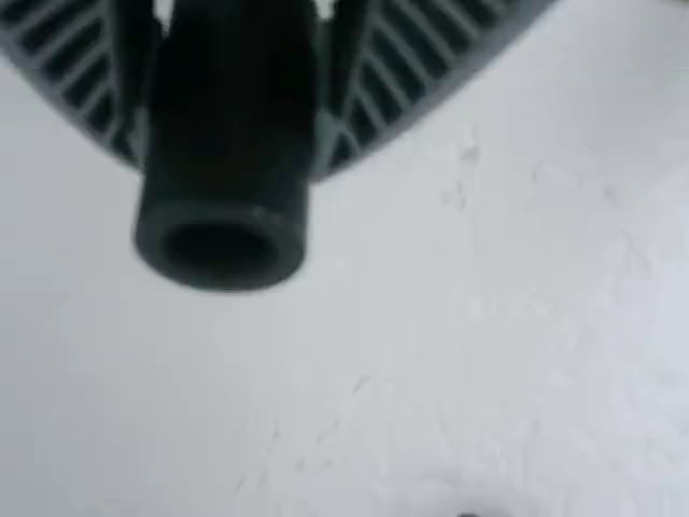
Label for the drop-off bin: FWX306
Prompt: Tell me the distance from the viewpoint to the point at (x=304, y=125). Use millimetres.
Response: 63

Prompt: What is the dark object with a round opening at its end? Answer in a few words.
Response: a black hollow tube

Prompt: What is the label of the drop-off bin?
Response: The drop-off bin is labelled FWX306.

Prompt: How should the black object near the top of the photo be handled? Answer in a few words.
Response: grip its sides evenly, don't squash it

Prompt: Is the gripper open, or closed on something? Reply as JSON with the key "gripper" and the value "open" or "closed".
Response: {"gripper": "closed"}

